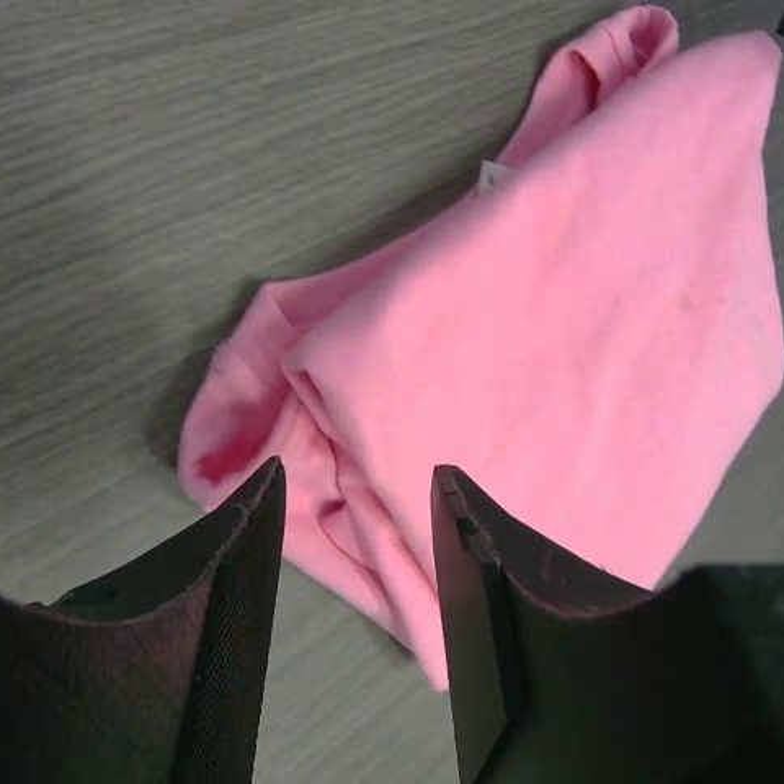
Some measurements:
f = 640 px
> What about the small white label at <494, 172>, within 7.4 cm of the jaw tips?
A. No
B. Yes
A
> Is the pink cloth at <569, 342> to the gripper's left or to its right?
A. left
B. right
B
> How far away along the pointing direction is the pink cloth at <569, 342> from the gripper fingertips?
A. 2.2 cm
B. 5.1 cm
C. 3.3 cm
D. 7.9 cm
D
